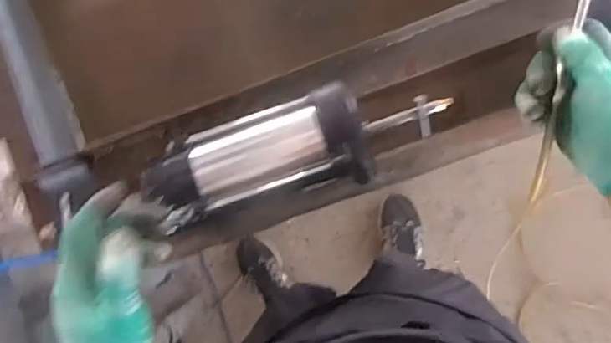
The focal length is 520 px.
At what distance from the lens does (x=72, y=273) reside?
15.30 inches

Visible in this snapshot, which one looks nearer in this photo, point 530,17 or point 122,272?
point 122,272

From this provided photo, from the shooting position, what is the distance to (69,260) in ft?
1.274

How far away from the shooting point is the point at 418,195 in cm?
138.3

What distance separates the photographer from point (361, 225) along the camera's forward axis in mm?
1399

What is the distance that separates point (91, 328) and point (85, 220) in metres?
0.080

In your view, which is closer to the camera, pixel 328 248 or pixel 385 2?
pixel 385 2

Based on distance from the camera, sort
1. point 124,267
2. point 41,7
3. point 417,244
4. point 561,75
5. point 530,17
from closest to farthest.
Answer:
1. point 124,267
2. point 561,75
3. point 530,17
4. point 41,7
5. point 417,244

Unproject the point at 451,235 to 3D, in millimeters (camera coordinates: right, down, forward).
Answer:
(383, 168, 1373)

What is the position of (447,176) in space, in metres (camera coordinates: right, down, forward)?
(0.374, 0.014, 1.383)

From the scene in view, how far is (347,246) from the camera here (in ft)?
4.642

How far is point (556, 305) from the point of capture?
1285 millimetres

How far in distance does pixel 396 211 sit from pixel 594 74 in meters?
0.943

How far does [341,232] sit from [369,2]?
71.4 centimetres

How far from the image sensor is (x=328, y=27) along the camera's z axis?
2.852 feet

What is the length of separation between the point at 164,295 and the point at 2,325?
69.0cm

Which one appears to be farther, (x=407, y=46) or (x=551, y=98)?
(x=407, y=46)

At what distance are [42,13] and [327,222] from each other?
891mm

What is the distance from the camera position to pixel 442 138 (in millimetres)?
595

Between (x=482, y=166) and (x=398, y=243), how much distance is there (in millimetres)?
310

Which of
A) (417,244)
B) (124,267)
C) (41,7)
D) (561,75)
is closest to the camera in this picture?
(124,267)

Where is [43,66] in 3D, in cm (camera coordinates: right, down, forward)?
(-34.5, -13.8, 68.9)

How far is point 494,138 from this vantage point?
23.31 inches
